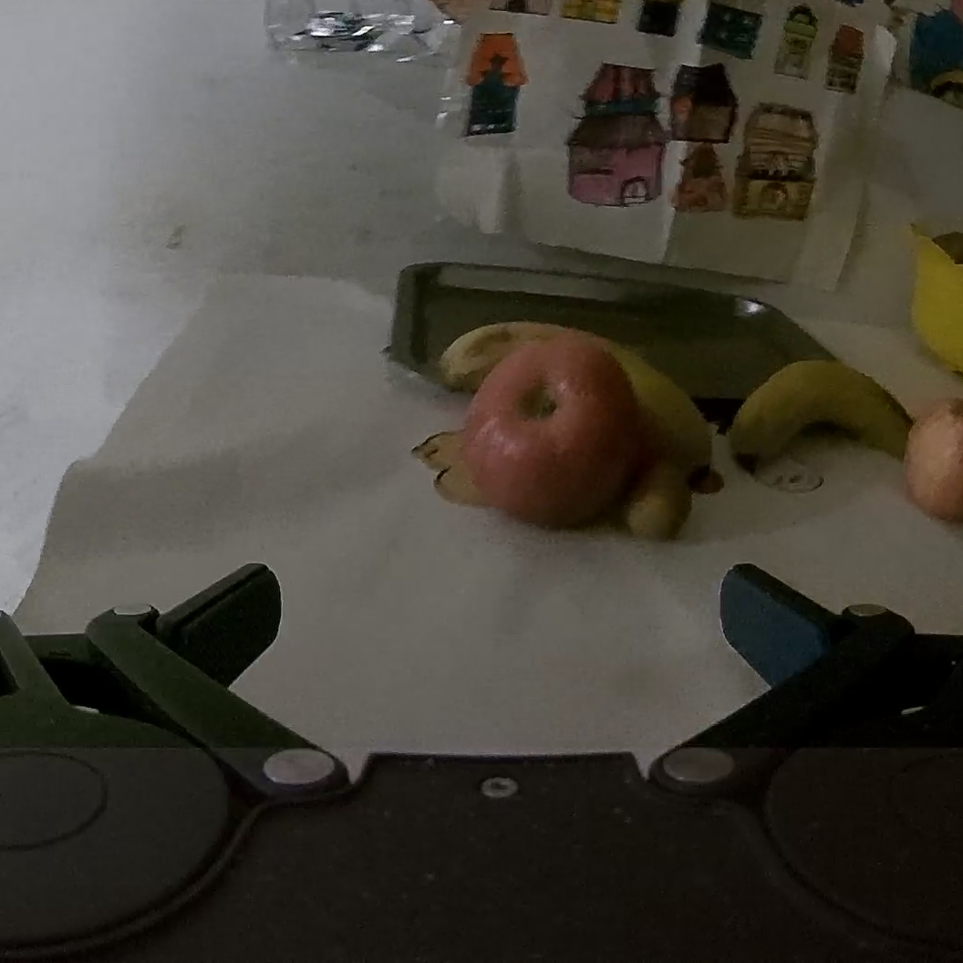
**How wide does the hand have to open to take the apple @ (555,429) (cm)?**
6.4 cm

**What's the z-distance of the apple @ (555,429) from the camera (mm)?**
234 mm

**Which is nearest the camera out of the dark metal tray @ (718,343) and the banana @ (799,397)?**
The banana

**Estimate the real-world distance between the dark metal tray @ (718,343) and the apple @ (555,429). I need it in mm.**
301 mm

